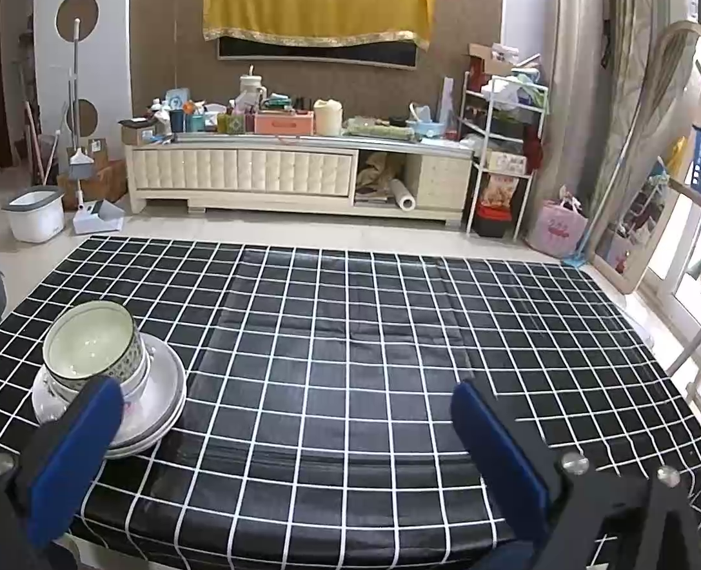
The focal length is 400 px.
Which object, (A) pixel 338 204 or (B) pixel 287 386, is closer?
(B) pixel 287 386

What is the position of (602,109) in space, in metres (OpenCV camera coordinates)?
(1.404, -0.895, 1.659)

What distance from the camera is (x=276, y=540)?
0.300 metres

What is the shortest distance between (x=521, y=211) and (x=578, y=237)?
356 millimetres

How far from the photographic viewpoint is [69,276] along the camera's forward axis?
0.585 m

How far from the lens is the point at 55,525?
5.9cm

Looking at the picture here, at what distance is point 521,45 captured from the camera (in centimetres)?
180.4

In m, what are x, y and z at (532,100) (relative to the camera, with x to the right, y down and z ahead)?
(0.929, -0.873, 1.641)

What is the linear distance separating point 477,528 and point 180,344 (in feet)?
1.425

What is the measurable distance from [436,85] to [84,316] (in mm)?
2080

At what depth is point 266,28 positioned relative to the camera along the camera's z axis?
1630mm

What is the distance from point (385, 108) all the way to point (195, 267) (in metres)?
1.670

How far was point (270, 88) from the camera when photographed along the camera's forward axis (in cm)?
186.0

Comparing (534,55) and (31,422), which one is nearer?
(31,422)

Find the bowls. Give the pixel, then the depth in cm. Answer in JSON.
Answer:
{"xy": [92, 349], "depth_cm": 33.4}

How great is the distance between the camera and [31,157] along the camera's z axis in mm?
1664

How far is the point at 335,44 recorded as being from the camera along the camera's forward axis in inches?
67.67
